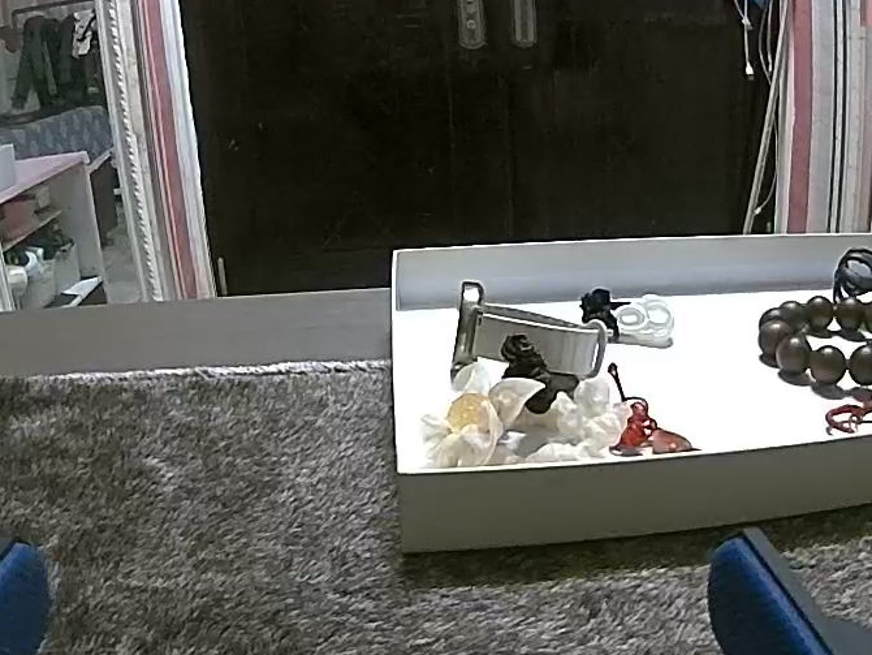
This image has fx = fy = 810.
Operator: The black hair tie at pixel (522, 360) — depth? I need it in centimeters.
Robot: 31.9 centimeters
